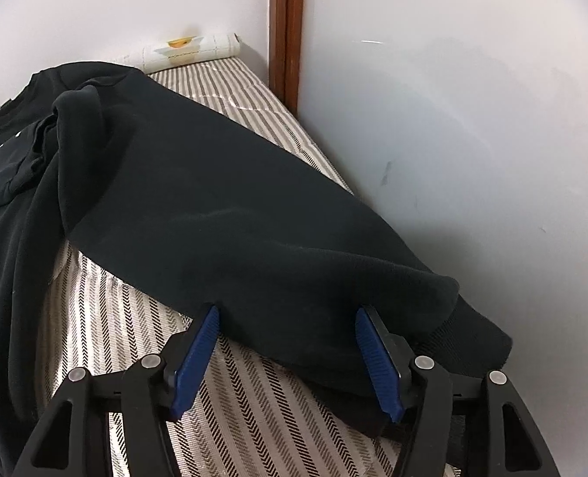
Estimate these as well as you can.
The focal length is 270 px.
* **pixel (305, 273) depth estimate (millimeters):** 114
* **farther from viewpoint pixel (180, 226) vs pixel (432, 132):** pixel (432, 132)
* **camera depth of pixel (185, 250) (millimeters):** 124
